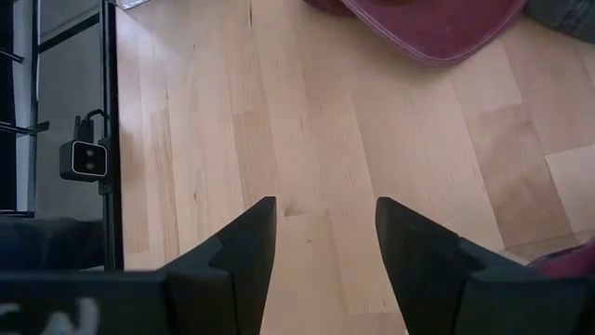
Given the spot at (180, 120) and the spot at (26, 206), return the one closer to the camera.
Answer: the spot at (180, 120)
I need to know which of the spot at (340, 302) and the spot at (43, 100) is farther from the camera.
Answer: the spot at (43, 100)
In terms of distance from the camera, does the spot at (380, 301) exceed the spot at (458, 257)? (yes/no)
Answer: yes
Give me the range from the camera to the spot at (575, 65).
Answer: 250mm
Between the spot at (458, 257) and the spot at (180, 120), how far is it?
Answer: 383mm
